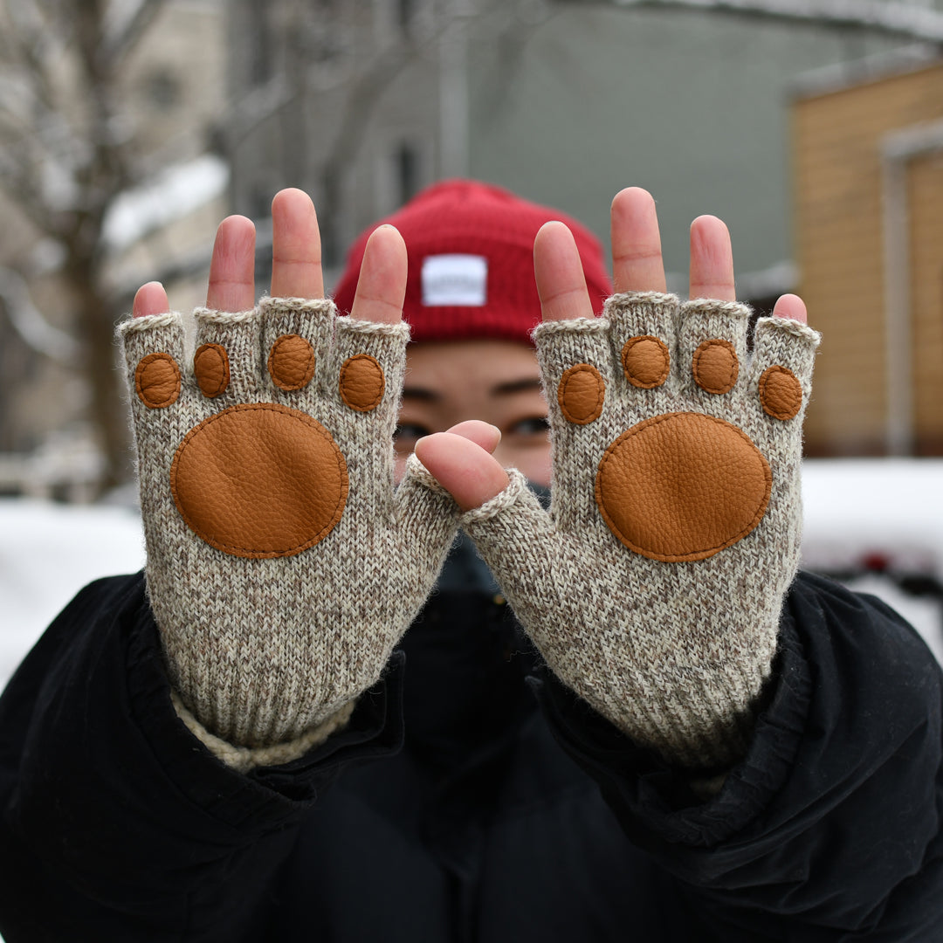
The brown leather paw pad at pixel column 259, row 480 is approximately 6 centimetres in width.
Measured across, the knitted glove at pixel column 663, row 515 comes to 12 centimetres.
